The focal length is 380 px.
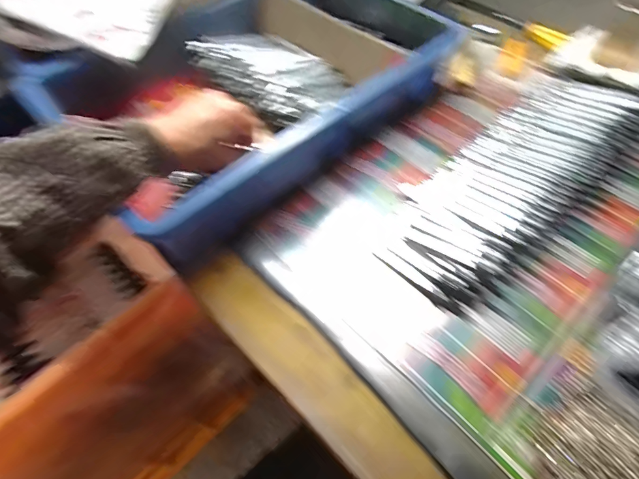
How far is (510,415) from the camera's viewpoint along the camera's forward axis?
0.932 feet

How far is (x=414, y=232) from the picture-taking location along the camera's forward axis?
0.374 metres

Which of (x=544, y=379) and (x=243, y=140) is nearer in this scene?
(x=544, y=379)

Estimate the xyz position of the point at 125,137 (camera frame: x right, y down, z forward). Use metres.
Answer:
(-0.154, -0.082, 0.311)

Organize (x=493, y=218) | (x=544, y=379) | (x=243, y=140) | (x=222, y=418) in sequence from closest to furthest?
(x=544, y=379) < (x=493, y=218) < (x=243, y=140) < (x=222, y=418)

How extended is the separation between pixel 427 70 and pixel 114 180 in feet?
1.133

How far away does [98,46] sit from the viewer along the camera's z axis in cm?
44.0

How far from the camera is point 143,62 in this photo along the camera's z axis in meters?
0.500

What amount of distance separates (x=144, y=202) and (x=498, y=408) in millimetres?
334

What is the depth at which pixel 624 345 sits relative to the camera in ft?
0.846

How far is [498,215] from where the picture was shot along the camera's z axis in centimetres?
35.7

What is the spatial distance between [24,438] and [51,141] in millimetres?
392

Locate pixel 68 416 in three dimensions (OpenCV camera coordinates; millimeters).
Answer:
(-321, 229, 510)

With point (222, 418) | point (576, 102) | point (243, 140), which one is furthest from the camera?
point (222, 418)

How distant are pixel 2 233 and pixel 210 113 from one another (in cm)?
18.4

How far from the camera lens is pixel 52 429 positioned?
19.65 inches

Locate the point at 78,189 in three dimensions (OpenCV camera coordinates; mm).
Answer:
(-175, -37, 287)

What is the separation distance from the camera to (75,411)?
513 millimetres

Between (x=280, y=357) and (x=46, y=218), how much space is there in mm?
203

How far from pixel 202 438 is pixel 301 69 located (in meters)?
0.768

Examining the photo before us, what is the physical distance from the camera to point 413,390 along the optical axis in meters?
0.297

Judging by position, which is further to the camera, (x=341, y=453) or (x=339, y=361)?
(x=339, y=361)

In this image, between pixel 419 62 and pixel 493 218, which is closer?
pixel 493 218
